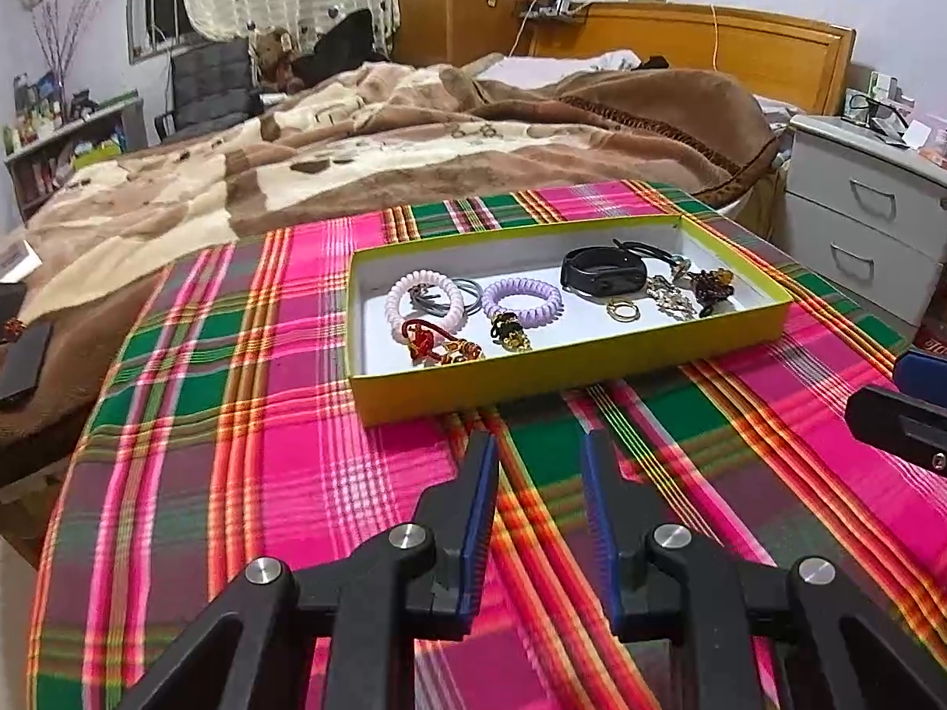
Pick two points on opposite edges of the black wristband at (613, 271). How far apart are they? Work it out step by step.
Actual size ~ 6.3 cm
Edges: (561, 271), (646, 271)
Apparent size = 646 - 561 = 85 px
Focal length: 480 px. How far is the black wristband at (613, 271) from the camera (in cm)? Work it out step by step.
Depth = focal length * actual size / apparent size = 480 * 6.3 / 85 = 35.6 cm
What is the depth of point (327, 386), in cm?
26.1
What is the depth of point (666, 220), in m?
0.410
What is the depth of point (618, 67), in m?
1.515
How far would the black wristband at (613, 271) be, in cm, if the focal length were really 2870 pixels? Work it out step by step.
Depth = focal length * actual size / apparent size = 2870 * 6.3 / 85 = 212.7 cm
